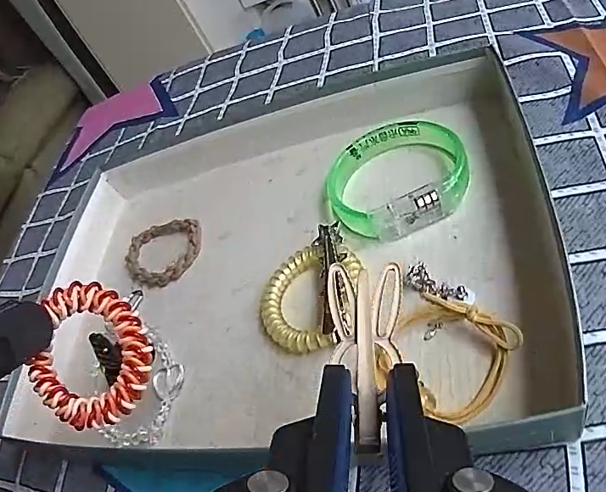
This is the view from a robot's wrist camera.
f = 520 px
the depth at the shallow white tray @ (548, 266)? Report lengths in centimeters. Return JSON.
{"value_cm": 19.5}

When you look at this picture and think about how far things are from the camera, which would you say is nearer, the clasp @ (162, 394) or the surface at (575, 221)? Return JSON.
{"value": "surface at (575, 221)"}

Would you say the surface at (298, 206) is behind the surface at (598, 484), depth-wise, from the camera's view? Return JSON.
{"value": true}

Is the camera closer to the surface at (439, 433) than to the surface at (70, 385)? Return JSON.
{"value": true}

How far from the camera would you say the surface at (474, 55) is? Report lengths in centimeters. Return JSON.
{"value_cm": 26.8}

